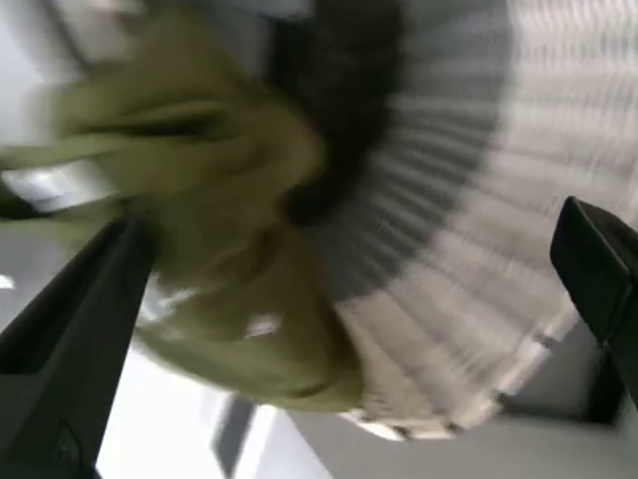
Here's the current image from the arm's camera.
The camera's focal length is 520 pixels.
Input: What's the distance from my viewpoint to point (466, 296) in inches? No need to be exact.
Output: ~15 inches.
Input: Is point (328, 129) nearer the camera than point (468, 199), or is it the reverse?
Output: Point (468, 199).
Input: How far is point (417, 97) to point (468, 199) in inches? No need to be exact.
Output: ~6 inches.
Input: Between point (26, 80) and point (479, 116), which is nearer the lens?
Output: Point (479, 116).
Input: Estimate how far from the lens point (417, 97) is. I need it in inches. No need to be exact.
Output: ~21 inches.
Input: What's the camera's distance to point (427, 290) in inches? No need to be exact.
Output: ~16 inches.
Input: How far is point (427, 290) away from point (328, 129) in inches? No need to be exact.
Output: ~12 inches.
